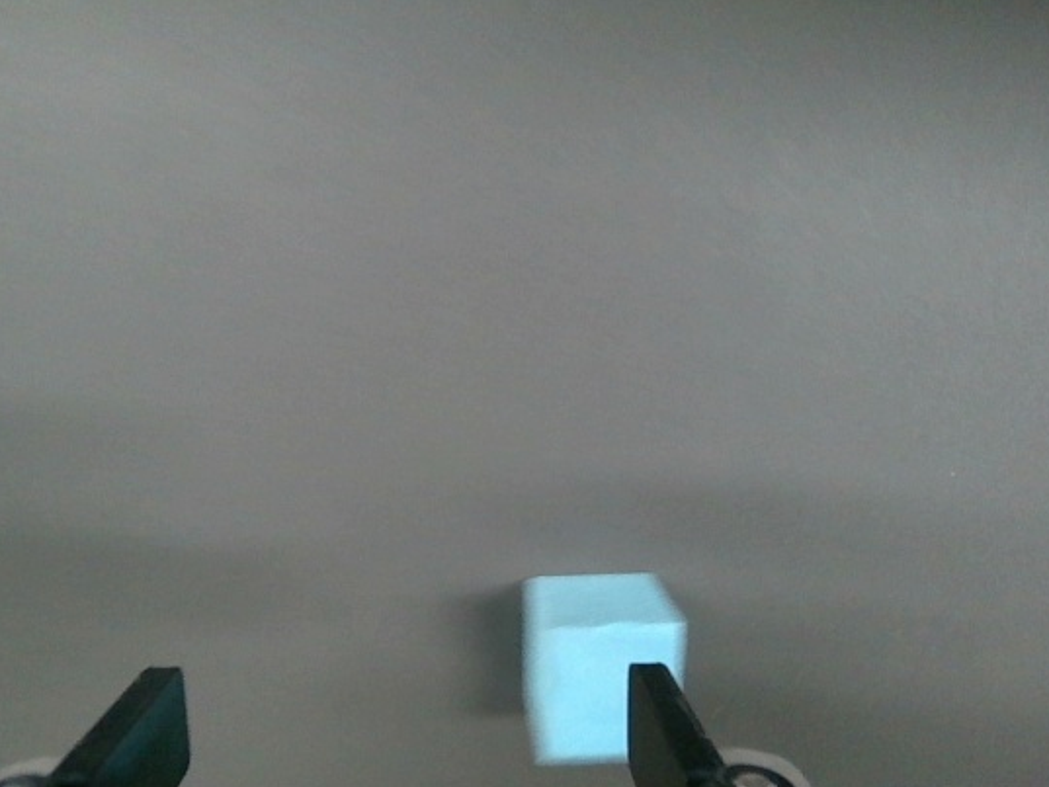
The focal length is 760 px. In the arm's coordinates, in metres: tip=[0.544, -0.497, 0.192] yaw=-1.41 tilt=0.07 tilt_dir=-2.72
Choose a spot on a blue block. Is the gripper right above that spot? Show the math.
Blue block: pixel (592, 625)
Going straight down, the gripper lands at: (428, 494)
Gap right in the image ≈ 0.067 m
Gap up in the image ≈ -0.041 m
Image right, in the arm's axes = (cos(yaw), sin(yaw)) = (cos(-1.41), sin(-1.41)) = (0.160, -0.987)
Image up, in the arm's axes = (-sin(yaw), cos(yaw)) = (0.987, 0.160)
Move = gap right * image right + gap up * image up = 0.067 * (0.160, -0.987) + (-0.041) * (0.987, 0.160) = (-0.030, -0.073) m
Goal = tip + move = (0.544, -0.497) + (-0.030, -0.073) = (0.514, -0.570) m
Distance to move = sqrt((-0.030)^2 + (-0.073)^2) = 0.079 m
Lined up (within 0.02 m)? 0.079 >= 0.02, so no
